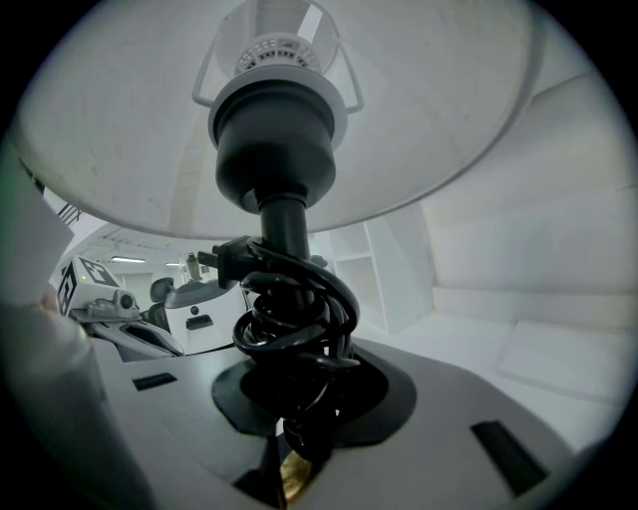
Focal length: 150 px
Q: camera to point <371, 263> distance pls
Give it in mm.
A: 699 millimeters
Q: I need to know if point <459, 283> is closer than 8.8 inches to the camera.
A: no
